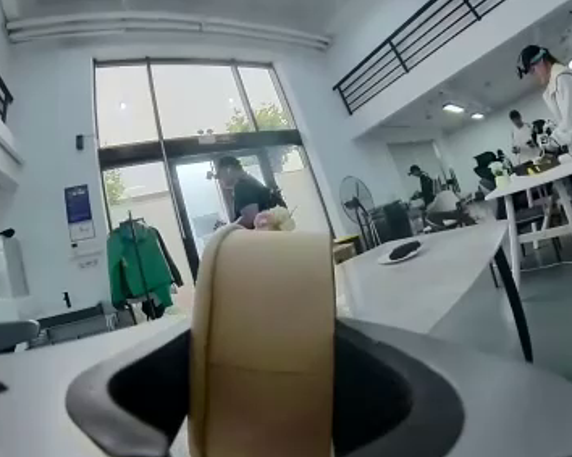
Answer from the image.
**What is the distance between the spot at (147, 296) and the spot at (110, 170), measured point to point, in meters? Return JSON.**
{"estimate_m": 1.99}

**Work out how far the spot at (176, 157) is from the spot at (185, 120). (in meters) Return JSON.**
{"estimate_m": 0.67}

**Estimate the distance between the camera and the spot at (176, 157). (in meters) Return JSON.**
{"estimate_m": 3.12}

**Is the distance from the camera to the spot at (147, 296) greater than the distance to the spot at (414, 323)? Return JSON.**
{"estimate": true}

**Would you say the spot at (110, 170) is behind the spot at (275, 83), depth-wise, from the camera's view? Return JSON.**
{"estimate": false}

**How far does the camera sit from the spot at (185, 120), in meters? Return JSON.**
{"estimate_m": 3.29}

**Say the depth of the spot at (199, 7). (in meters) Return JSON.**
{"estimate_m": 3.20}

